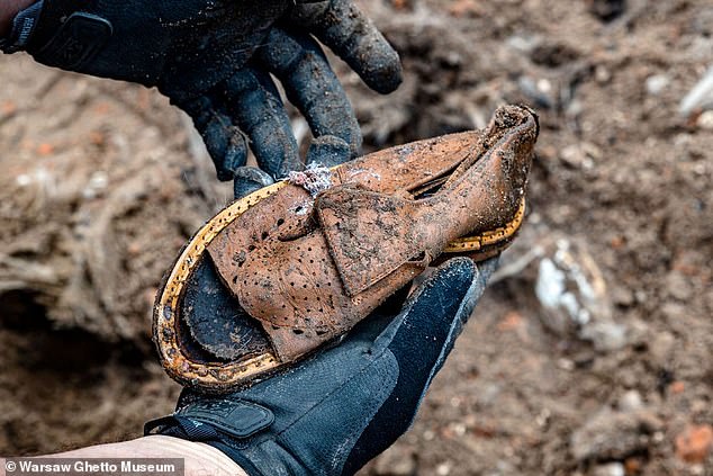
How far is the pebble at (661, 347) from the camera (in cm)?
89.1
